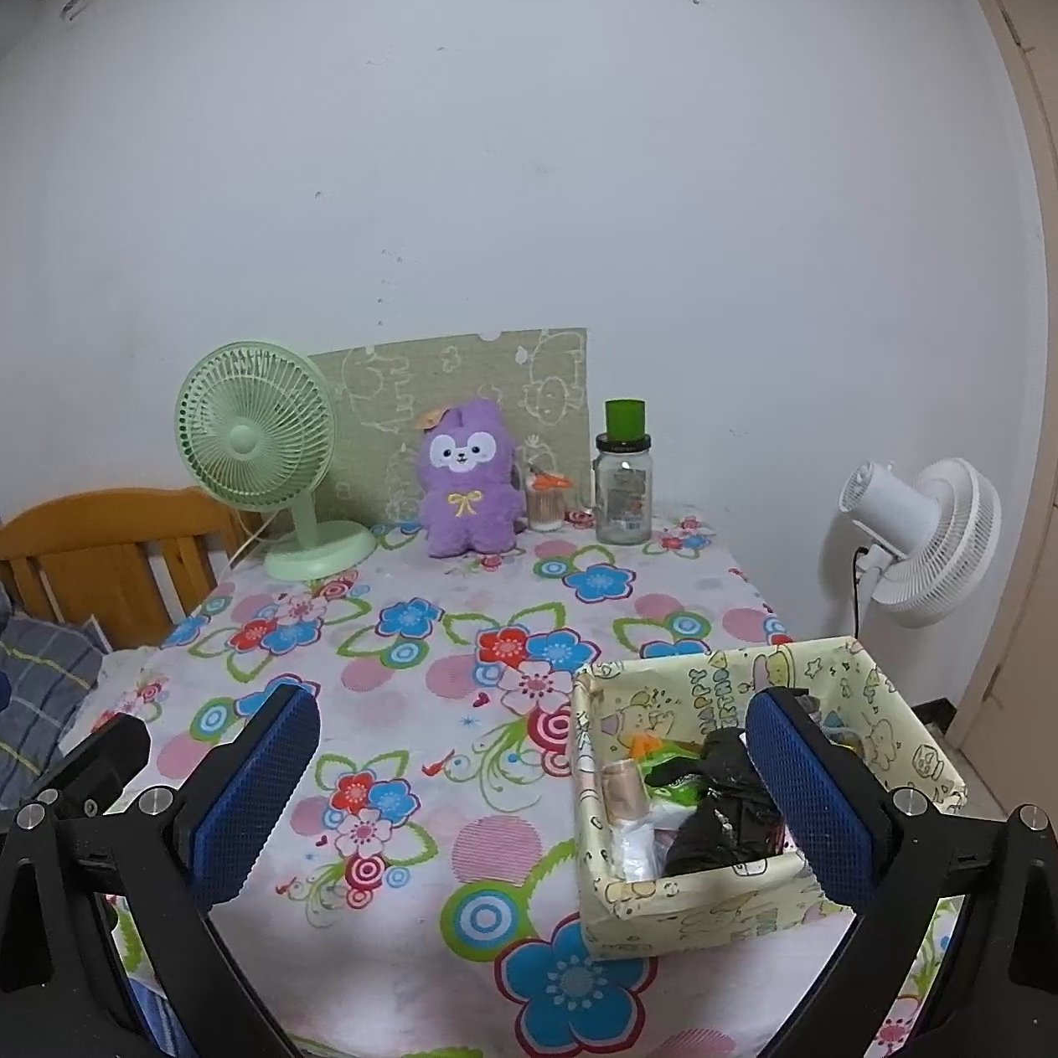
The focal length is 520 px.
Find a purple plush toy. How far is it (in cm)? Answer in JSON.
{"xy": [472, 503], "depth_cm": 66.9}
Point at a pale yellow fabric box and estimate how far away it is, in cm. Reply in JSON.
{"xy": [668, 696], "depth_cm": 30.7}
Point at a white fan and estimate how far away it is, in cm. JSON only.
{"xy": [937, 526], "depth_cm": 61.0}
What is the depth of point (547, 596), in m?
0.576
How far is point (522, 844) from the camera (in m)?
0.291
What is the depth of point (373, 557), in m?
0.704
